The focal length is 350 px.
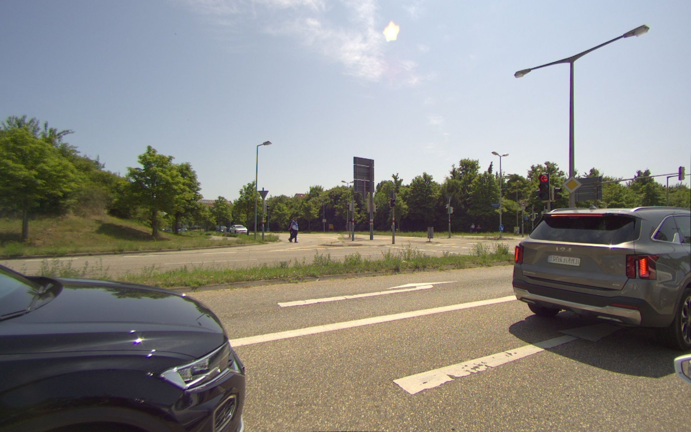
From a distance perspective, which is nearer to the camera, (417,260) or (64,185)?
(417,260)

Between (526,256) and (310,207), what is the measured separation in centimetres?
7127

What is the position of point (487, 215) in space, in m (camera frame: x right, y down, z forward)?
(22.68, -0.54, 57.90)

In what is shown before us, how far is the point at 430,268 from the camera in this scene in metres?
10.7

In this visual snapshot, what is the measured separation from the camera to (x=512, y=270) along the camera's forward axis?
5265mm

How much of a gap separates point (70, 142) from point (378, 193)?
5303 centimetres

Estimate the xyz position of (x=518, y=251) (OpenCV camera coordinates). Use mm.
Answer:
(2502, 465, 5215)

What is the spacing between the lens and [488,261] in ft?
39.7

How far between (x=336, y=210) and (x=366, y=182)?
47071 millimetres

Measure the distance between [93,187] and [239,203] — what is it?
48.3 feet

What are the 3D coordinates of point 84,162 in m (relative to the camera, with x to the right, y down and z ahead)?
(-22.41, -4.54, 30.06)

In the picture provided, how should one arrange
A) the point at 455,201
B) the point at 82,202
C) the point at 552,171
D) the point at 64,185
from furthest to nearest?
the point at 552,171
the point at 455,201
the point at 82,202
the point at 64,185

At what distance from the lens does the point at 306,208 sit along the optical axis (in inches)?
2953

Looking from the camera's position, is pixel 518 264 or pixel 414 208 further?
pixel 414 208

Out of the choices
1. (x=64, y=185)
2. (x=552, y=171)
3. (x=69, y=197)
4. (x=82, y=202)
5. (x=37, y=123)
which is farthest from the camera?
(x=552, y=171)

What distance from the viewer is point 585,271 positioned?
171 inches

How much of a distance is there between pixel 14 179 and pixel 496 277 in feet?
80.0

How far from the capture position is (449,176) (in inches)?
2581

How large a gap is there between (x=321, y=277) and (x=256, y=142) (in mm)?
20087

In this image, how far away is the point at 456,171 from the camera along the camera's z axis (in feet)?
221

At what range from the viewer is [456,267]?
10.8m

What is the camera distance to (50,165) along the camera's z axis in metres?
20.4

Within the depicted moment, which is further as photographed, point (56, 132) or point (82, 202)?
point (56, 132)
